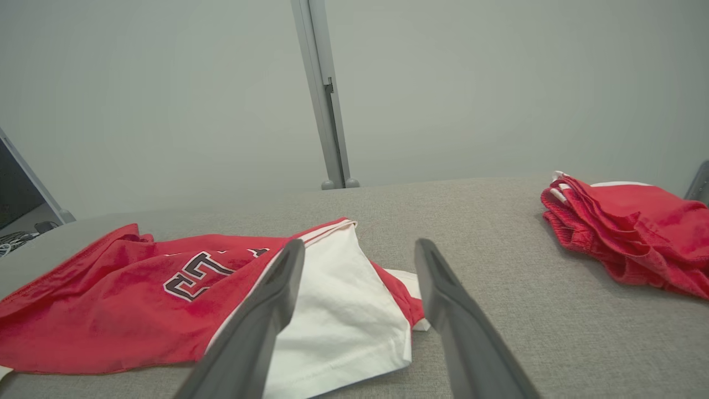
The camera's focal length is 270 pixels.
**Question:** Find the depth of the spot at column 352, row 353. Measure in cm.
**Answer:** 18.4

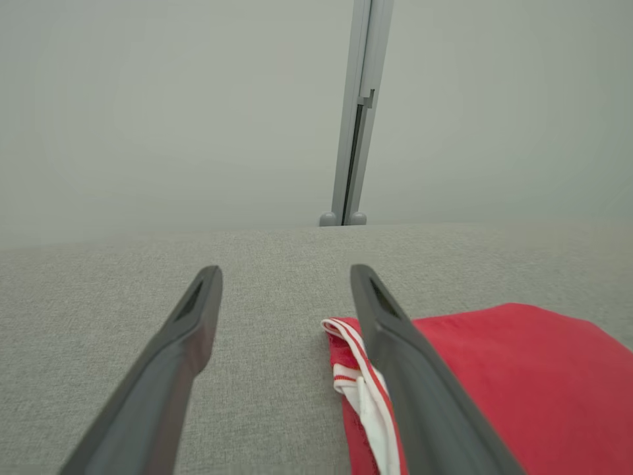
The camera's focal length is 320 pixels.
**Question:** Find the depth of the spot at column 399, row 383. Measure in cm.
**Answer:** 7.2

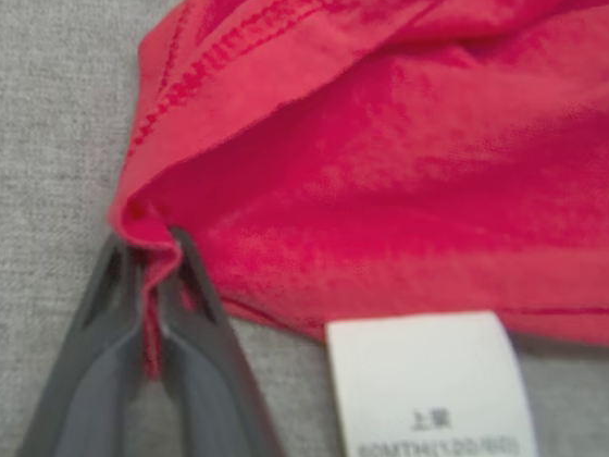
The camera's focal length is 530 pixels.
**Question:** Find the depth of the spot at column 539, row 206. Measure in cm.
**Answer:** 12.3

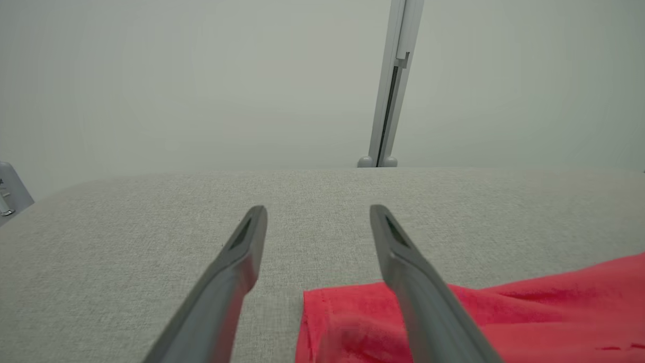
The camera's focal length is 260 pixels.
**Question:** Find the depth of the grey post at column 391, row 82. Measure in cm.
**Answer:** 64.9

